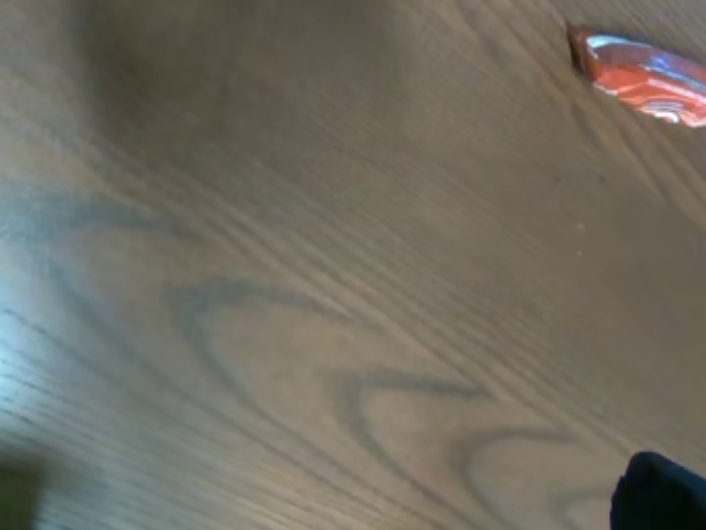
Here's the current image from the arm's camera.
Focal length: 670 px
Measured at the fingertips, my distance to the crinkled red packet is 429 millimetres.
